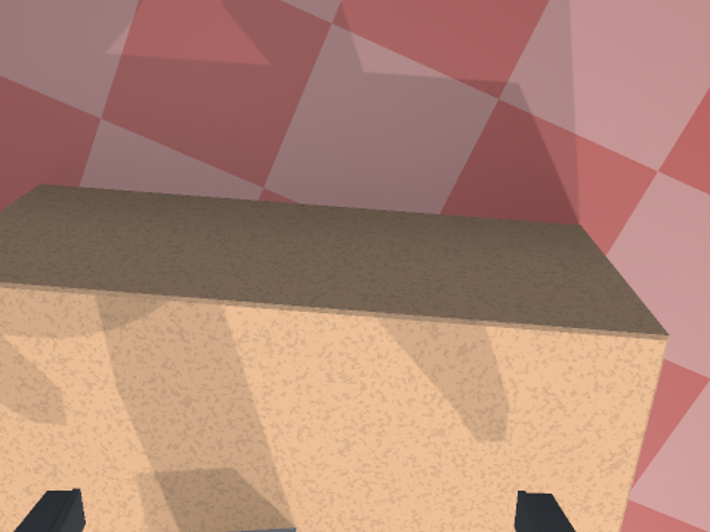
Depth reading at the spot at pixel (420, 454) in centimetres? Answer in a sentence. Answer: Its depth is about 16.7 centimeters.
Relative to the camera, is the spot at pixel (660, 110) farther off than the spot at pixel (608, 528)? Answer: Yes.
Judge whether the box at (278, 367) lies more than 11 centimeters away from the camera. Answer: Yes.
From the viewpoint of this shot, is the spot at pixel (330, 266) under 24 centimeters away? Answer: Yes.
